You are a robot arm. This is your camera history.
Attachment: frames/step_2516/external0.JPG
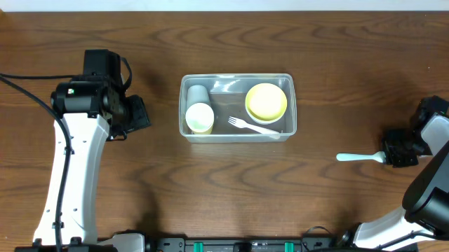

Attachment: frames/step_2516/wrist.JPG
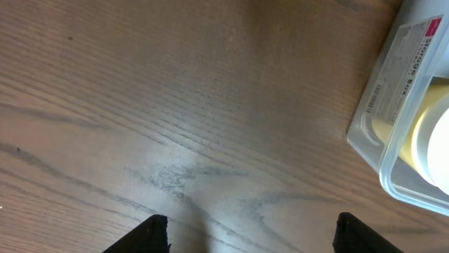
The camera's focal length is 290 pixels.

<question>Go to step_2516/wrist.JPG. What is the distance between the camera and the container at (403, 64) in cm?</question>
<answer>20.9 cm</answer>
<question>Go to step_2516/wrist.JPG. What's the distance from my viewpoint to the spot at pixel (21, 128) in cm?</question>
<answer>28.7 cm</answer>
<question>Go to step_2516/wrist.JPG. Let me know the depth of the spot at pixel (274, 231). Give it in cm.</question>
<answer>30.9 cm</answer>
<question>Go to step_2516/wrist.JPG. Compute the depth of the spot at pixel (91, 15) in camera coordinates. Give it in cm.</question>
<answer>26.1 cm</answer>
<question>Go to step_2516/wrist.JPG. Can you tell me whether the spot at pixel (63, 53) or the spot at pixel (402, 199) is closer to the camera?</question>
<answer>the spot at pixel (402, 199)</answer>
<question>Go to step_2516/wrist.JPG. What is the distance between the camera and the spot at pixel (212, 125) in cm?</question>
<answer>28.3 cm</answer>
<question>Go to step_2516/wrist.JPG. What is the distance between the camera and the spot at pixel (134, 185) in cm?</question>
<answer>29.9 cm</answer>
